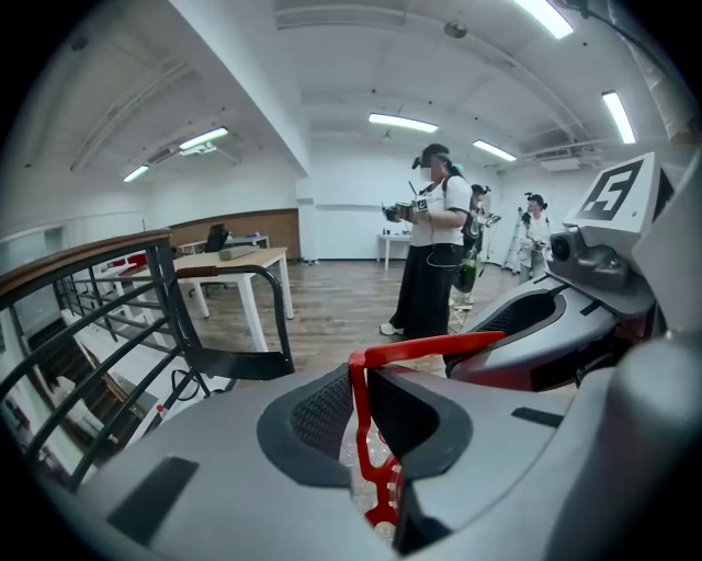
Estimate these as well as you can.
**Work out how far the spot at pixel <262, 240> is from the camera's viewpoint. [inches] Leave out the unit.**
155.0

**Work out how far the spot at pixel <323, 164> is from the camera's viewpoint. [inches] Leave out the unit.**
138.7

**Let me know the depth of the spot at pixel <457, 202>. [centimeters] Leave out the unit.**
89.0

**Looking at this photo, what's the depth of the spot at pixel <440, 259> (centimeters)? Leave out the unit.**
110.4

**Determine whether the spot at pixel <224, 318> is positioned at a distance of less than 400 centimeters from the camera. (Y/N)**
Y

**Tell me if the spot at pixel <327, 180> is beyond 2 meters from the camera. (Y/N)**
Y

